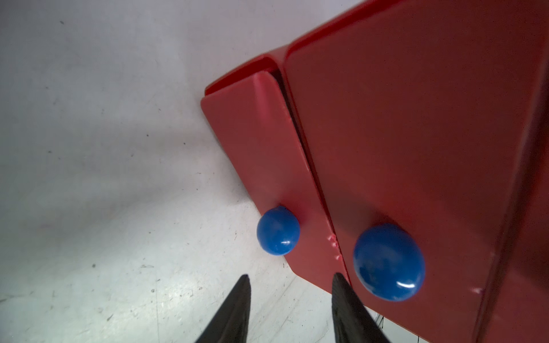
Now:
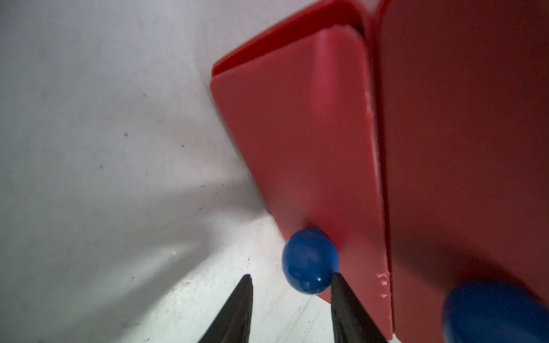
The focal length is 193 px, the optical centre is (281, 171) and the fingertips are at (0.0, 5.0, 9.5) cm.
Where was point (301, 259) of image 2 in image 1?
[271, 229]
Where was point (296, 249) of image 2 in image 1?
[267, 222]
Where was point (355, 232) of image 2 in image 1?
[311, 209]
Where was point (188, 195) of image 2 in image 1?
[187, 178]
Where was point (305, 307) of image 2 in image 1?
[290, 285]
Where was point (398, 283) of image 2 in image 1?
[342, 243]
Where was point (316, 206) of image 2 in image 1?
[283, 192]
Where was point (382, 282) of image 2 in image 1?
[332, 244]
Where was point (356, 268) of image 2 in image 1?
[314, 235]
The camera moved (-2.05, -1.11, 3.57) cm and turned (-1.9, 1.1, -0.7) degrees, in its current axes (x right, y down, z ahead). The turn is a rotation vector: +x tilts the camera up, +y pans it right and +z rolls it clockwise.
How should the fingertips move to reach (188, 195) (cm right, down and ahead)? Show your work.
In image 1: (187, 178)
Lens distortion: small
With the camera's turn undone = (187, 178) rotated by (1.9, -1.1, 0.7) degrees = (182, 170)
Parallax in y = 170 - 195 = -25 px
Pixels from centre = 170 - 171 = -1 px
Depth = (focal length · move down - pixels from centre · move ahead) / parallax = (193 · (-1.11) - (-1) · 3.57) / (-25) = (-214.23 - (-3.57)) / (-25) = -210.66 / (-25) = 8.4 cm
Right of the camera = (x - centre x) · depth / focal length = (188 - 281) · 8.4 / 193 = -4.0 cm
Down from the camera = (y - centre y) · depth / focal length = (195 - 171) · 8.4 / 193 = 1.0 cm
Offset = (right, down, depth) - fingertips = (-4.0, 1.0, 8.4) - (0.0, 5.0, 9.5) = (-4.0, -4.0, -1.1) cm
Between the fingers? no
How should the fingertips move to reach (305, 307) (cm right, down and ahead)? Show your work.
In image 1: (290, 285)
Lens distortion: small
With the camera's turn undone = (290, 285) rotated by (1.9, -1.1, 0.7) degrees = (285, 277)
Parallax in y = 277 - 307 = -30 px
Pixels from centre = 277 - 171 = 106 px
Depth = (focal length · move down - pixels from centre · move ahead) / parallax = (193 · (-1.11) - 106 · 3.57) / (-30) = (-214.23 - 378.42) / (-30) = -592.65 / (-30) = 19.8 cm
Right of the camera ≈ 2.4 cm
Down from the camera ≈ 13.1 cm
Offset = (right, down, depth) - fingertips = (2.4, 13.1, 19.8) - (0.0, 5.0, 9.5) = (2.4, 8.1, 10.3) cm
Between the fingers? no
